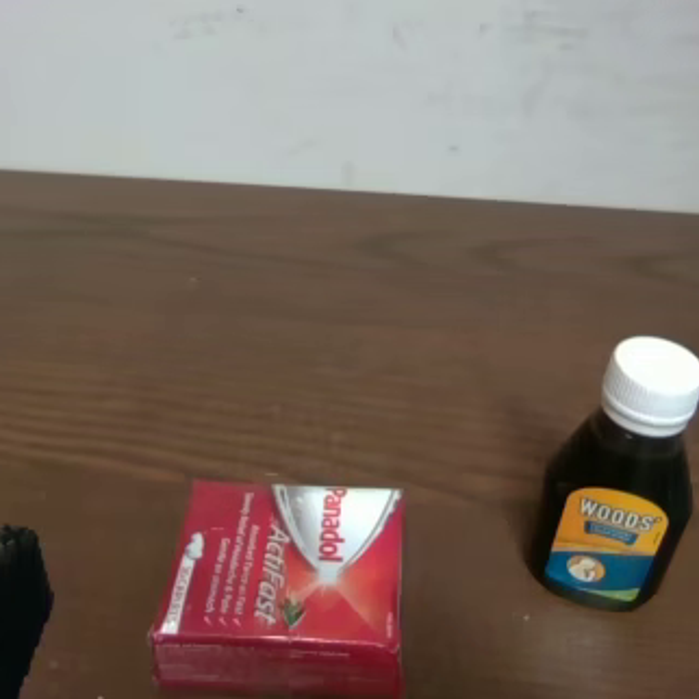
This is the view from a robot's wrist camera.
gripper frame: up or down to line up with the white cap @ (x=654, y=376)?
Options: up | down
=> down
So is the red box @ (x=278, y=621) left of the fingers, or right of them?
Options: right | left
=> left
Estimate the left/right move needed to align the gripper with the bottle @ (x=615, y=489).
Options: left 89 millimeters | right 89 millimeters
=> right 89 millimeters
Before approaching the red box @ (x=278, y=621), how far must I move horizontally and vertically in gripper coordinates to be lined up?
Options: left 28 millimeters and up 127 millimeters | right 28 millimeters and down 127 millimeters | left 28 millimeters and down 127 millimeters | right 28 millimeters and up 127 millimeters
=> left 28 millimeters and down 127 millimeters
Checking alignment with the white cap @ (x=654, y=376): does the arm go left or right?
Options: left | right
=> right
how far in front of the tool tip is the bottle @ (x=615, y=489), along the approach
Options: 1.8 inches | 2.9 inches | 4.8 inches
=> 4.8 inches
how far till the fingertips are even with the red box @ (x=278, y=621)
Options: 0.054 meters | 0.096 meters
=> 0.096 meters
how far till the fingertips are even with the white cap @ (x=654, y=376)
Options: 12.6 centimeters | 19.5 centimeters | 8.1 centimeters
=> 12.6 centimeters
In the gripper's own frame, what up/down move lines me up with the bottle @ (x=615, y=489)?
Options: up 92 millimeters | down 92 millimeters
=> down 92 millimeters
